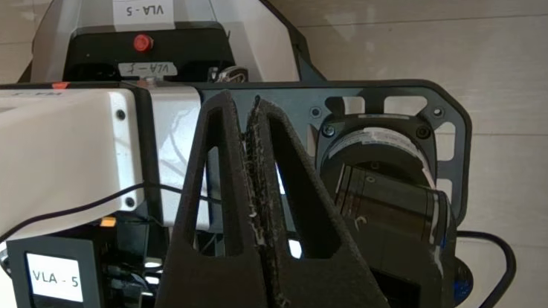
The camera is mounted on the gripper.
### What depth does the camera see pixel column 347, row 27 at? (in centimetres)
Roughly 91.3cm.

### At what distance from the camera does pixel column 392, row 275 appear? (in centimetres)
The camera is 27.8cm from pixel column 392, row 275.

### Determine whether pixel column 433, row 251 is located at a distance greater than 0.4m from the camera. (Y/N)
N.

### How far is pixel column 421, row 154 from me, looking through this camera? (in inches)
Pixel column 421, row 154 sits about 15.4in away.

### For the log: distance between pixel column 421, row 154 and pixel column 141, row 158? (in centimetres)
Straight line: 27.4cm.

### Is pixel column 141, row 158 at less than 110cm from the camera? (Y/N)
Y.

